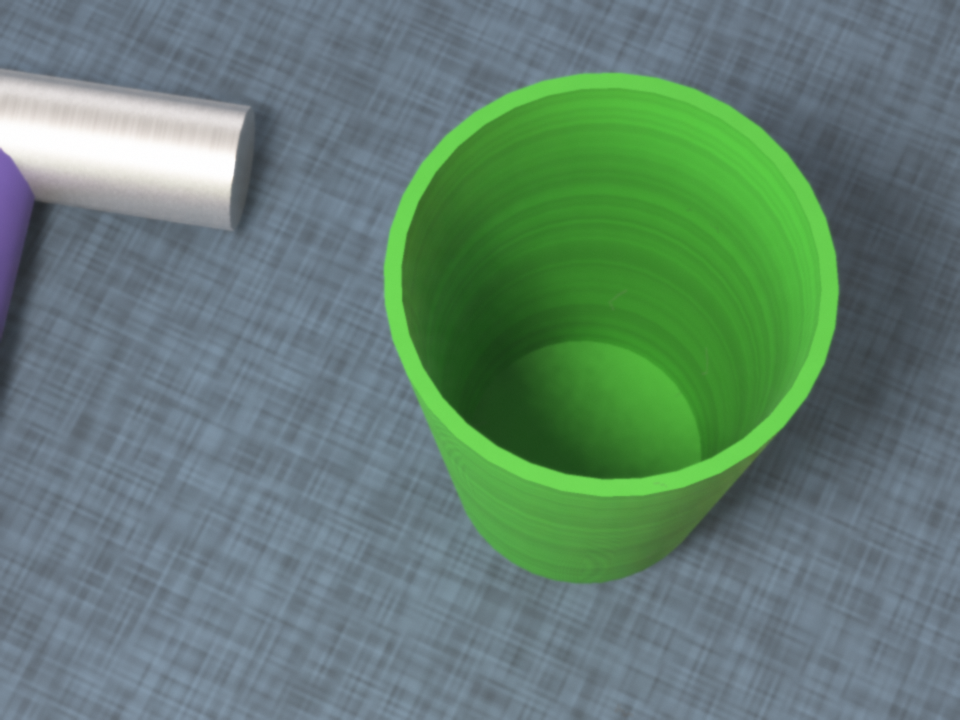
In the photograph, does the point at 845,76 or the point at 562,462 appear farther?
the point at 845,76

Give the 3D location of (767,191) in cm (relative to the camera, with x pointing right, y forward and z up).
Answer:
(5.2, 46.2, 3.0)

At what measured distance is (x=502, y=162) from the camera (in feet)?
1.547

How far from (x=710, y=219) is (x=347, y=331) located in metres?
0.101

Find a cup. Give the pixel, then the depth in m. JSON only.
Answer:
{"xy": [606, 313], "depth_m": 0.536}

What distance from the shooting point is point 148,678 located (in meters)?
0.527

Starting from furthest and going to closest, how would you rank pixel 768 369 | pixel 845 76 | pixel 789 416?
pixel 845 76 → pixel 768 369 → pixel 789 416

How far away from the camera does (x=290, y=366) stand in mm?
550

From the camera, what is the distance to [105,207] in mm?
548

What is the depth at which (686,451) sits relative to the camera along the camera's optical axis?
541 millimetres

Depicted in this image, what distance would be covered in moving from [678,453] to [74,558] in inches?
5.05

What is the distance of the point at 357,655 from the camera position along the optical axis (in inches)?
20.85

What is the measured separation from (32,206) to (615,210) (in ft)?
0.432

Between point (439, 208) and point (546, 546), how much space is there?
0.074 meters

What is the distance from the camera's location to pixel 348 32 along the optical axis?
577 millimetres

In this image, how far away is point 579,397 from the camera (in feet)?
1.786

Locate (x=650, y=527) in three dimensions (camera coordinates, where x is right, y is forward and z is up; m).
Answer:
(0.031, 0.472, -0.031)

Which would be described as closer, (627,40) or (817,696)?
(817,696)
